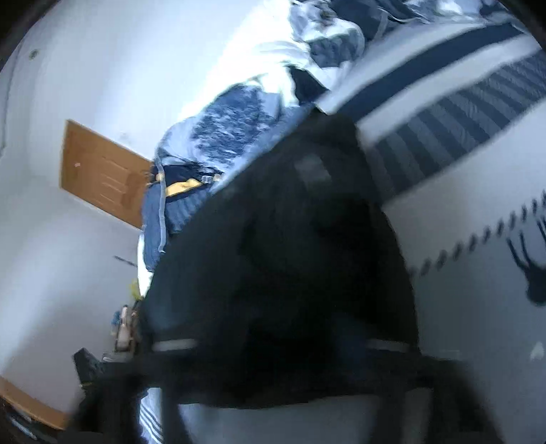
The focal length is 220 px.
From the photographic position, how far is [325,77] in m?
0.416

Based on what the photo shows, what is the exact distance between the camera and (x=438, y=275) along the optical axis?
4.72 inches

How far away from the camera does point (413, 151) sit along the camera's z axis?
185 mm

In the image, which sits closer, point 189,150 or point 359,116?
point 359,116

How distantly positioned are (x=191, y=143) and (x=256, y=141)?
257 millimetres

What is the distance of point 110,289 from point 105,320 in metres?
0.351

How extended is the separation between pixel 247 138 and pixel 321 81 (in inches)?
11.74

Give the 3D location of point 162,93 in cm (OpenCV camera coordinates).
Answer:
(-89.6, -107.2, 139.5)

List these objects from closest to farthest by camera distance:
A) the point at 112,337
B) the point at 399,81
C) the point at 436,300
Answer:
the point at 436,300, the point at 399,81, the point at 112,337

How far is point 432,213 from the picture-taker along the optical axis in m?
0.143

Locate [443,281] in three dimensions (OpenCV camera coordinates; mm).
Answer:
(119, 38, 114)

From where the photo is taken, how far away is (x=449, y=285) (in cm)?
10.9

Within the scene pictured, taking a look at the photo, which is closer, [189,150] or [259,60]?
[259,60]

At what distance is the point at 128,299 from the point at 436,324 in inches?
97.39

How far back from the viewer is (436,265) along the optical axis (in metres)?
0.124

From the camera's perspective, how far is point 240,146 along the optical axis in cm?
67.4

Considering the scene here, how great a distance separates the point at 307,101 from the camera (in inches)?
18.63

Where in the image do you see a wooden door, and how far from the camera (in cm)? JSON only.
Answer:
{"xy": [99, 171], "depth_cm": 176.2}
